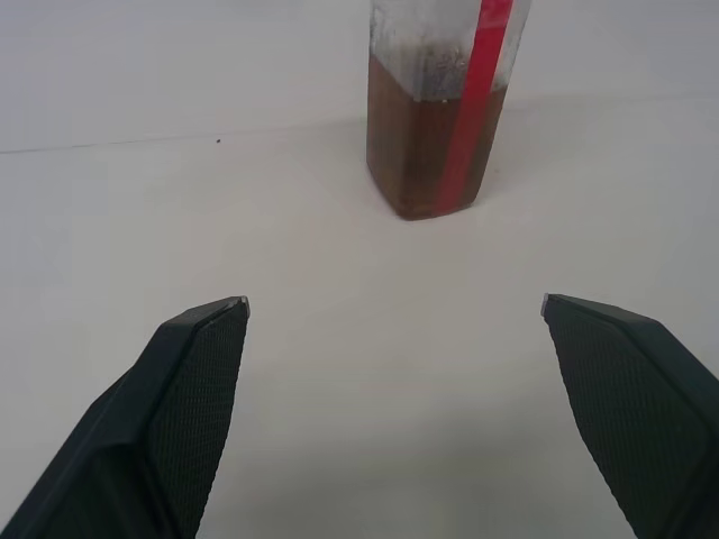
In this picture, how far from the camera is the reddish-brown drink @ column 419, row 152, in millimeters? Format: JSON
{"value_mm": 168}
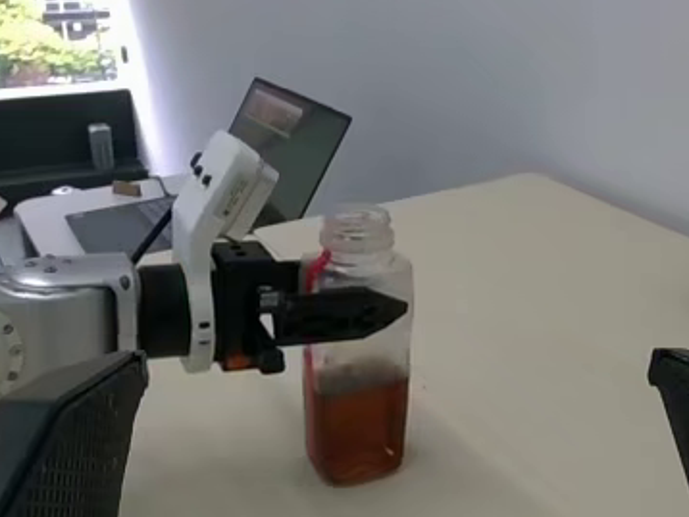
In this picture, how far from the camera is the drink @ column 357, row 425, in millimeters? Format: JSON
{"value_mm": 414}
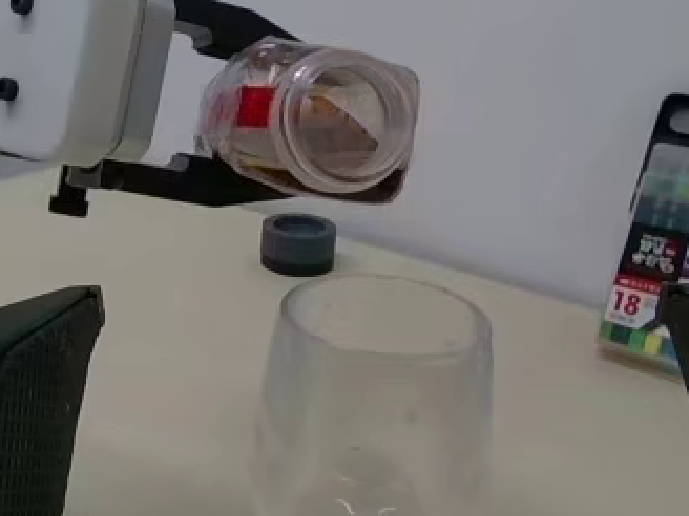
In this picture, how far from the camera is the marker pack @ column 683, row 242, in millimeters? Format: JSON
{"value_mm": 575}
